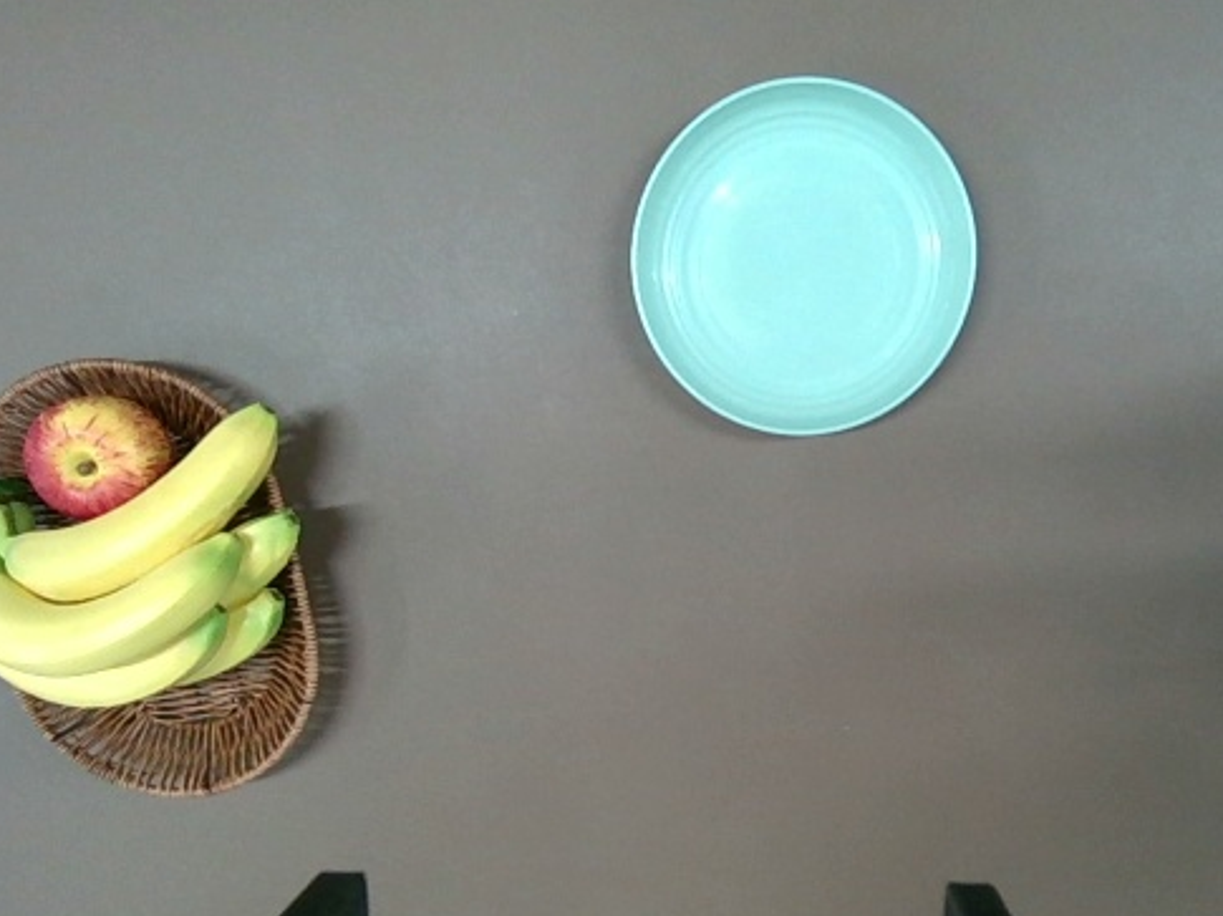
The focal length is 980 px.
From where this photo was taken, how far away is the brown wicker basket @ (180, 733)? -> About 64.4 cm
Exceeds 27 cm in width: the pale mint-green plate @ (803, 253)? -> No
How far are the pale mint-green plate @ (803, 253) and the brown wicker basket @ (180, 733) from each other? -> About 50.7 cm
